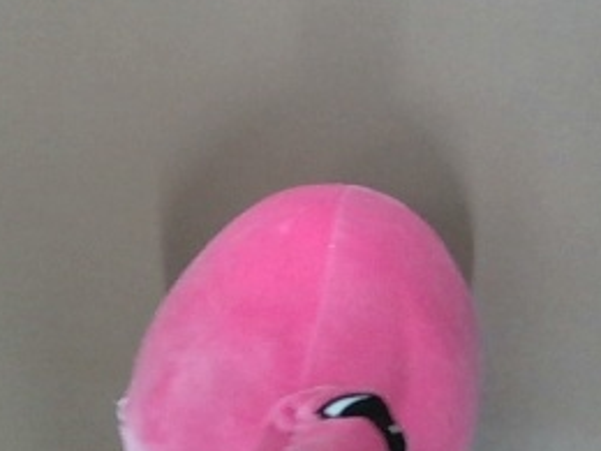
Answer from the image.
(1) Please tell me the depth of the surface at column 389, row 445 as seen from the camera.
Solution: ~11.5 inches.
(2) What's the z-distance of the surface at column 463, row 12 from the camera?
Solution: ~16.3 inches.
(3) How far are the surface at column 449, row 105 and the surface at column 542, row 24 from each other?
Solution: ~2.2 inches.
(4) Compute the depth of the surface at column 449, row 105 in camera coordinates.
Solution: ~16.7 inches.
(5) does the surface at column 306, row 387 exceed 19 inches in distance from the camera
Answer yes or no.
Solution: No.
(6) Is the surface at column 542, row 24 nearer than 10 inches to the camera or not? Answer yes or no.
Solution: No.
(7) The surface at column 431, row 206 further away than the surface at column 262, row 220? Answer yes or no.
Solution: Yes.
